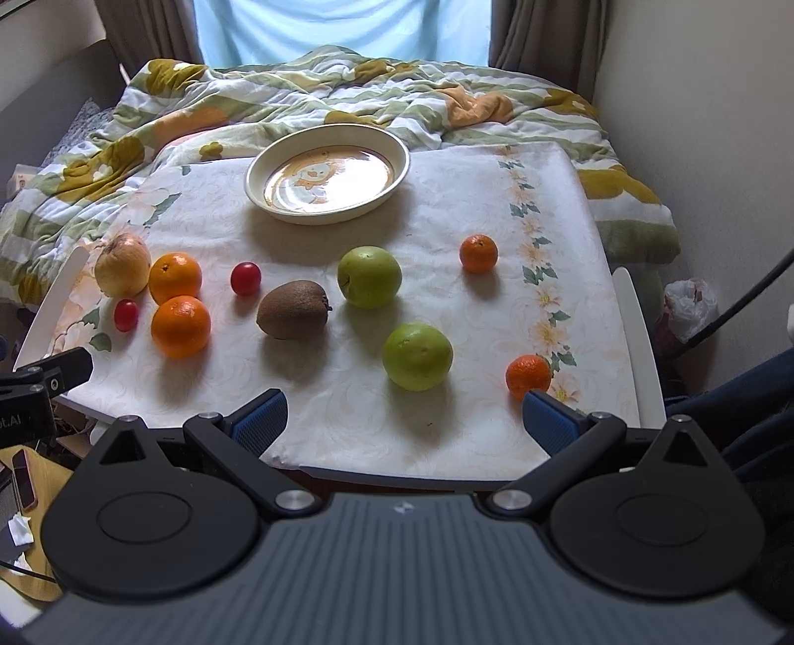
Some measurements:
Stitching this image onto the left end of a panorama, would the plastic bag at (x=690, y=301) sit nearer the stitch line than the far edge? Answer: yes
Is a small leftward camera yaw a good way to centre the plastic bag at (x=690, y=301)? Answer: no
